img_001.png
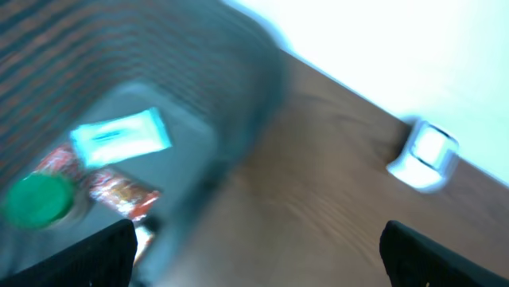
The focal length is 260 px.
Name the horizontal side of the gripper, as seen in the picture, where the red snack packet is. Left.
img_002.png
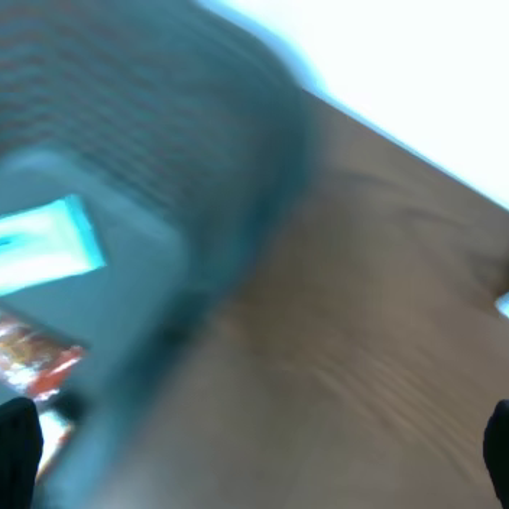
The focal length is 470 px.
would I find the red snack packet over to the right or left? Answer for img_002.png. Left.
